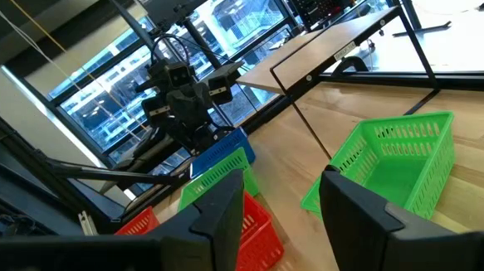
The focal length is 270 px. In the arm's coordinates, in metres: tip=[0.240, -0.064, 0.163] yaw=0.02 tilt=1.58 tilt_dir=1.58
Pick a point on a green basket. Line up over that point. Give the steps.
Green basket: pixel (394, 157)
Going straight down, the gripper lands: below the image
Offset right in the image ≈ 0.088 m
Offset up in the image ≈ 0.219 m
Image right, in the arm's axes = (cos(yaw), sin(yaw)) = (cos(0.02), sin(0.02)) = (1.000, 0.020)
Image up, in the arm's axes = (-sin(yaw), cos(yaw)) = (-0.020, 1.000)
Move = offset right · image right + offset up · image up = 0.088 · (1.000, 0.020) + 0.219 · (-0.020, 1.000) = (0.084, 0.221) m
Target = tip + move = (0.240, -0.064) + (0.084, 0.221) = (0.324, 0.157) m
Distance to move = √(0.084² + 0.221²) = 0.236 m
Already lined up (within 0.02 m)? 0.236 ≥ 0.02, so no
